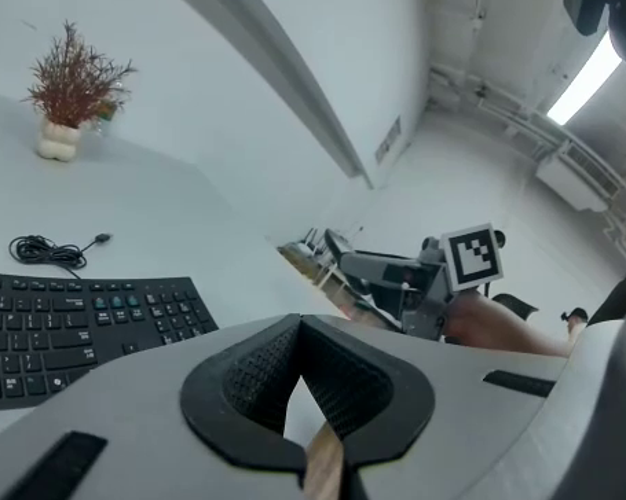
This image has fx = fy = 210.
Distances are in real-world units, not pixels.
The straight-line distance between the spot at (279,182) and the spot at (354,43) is 105 centimetres.
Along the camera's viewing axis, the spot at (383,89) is 137 centimetres out.
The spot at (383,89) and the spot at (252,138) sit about 121 centimetres from each other.
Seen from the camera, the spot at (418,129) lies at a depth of 261 centimetres.
